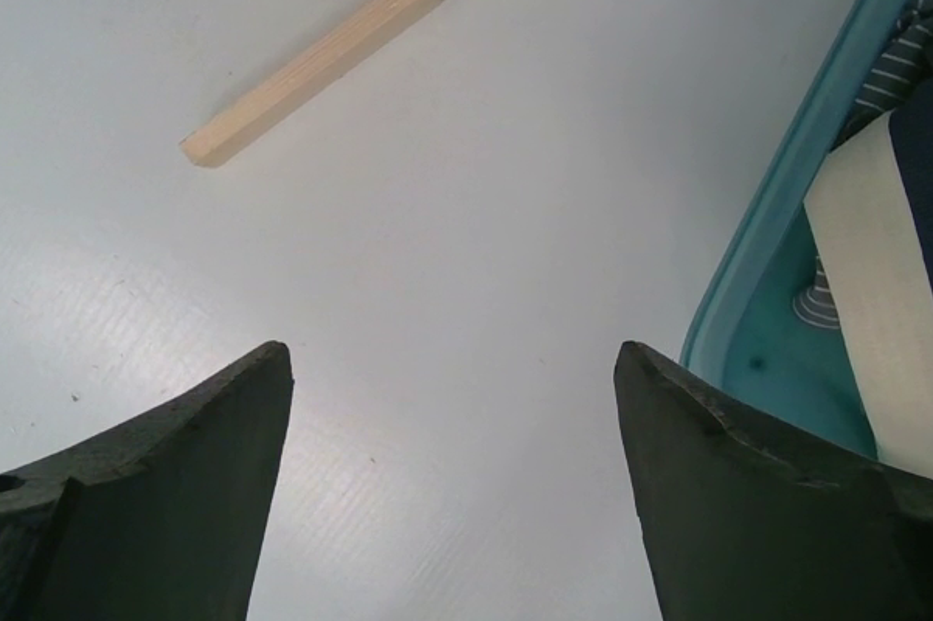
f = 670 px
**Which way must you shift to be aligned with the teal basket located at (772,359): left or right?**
I'm going with right.

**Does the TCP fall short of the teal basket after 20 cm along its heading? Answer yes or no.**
no

